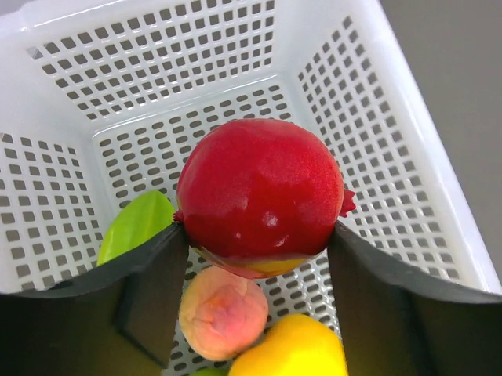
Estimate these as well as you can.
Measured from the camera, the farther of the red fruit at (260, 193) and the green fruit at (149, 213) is the green fruit.
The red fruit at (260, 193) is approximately 7 cm in width.
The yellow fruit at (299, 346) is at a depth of 20 cm.
